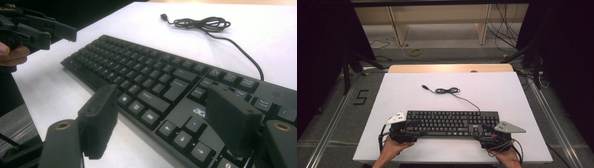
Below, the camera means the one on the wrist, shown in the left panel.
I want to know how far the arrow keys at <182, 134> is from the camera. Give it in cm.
14.7
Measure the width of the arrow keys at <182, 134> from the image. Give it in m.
0.015
